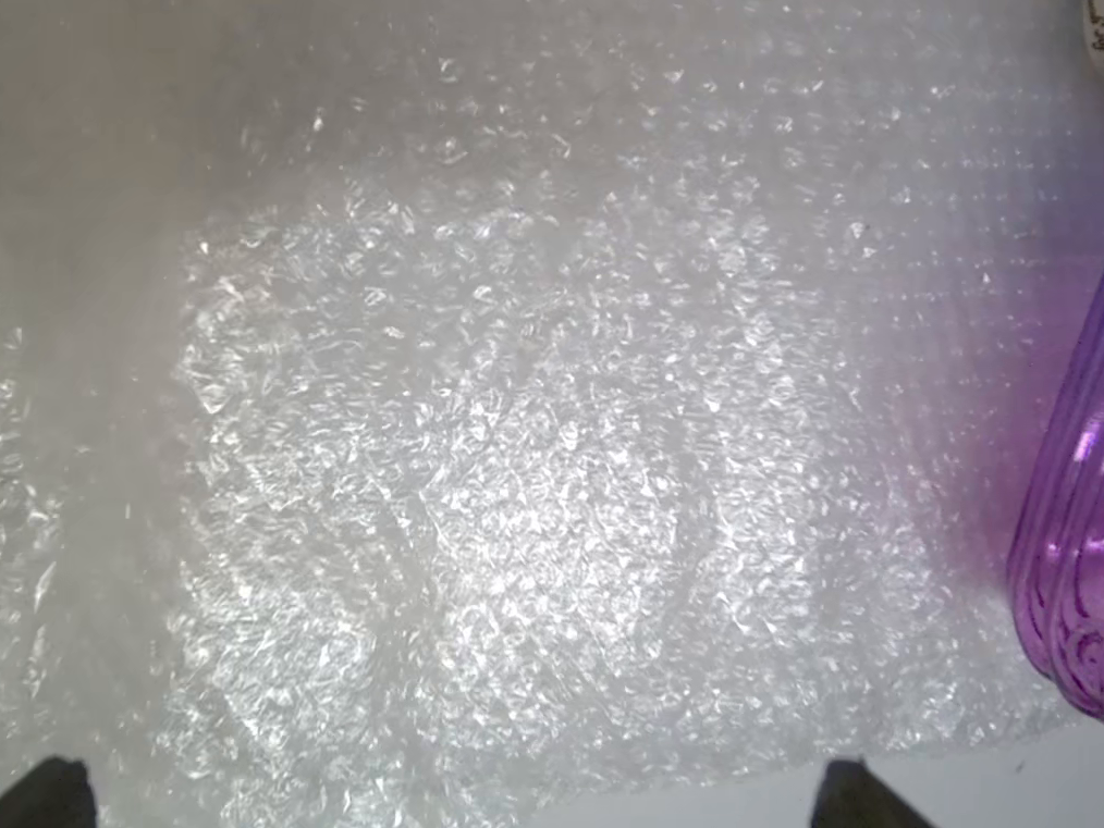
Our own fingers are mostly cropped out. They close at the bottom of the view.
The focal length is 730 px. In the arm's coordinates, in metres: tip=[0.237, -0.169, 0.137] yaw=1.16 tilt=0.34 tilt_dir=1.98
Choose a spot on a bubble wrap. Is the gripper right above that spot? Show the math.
Bubble wrap: pixel (427, 414)
Where the gripper would land: (355, 476)
Gap right in the picture ≈ 0.021 m
Gap up in the picture ≈ 0.017 m
Picture right, in the arm's axes = (cos(yaw), sin(yaw)) = (cos(1.16), sin(1.16)) = (0.399, 0.917)
Picture up, in the arm's axes = (-sin(yaw), cos(yaw)) = (-0.917, 0.399)
Move = gap right * picture right + gap up * picture up = 0.021 * (0.399, 0.917) + 0.017 * (-0.917, 0.399) = (-0.007, 0.026) m
Target = tip + move = (0.237, -0.169) + (-0.007, 0.026) = (0.230, -0.143) m
Length of the move = sqrt((-0.007)^2 + 0.026^2) = 0.027 m
Lined up (within 0.02 m)? 0.027 >= 0.02, so no
